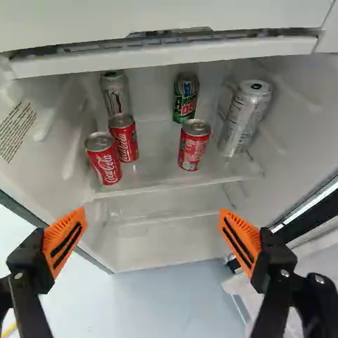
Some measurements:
Query: Determine the physical width of the tall white can located at (245, 117). Answer in inches. Just the number.
Result: 2.5
Query: Which is further into the scene, the green-and-red can located at (185, 96) or the tall white can located at (245, 117)?
Result: green-and-red can
Query: Let me know the depth of the silver can located at (115, 93). Answer in inches. Just the number.
Result: 14.9
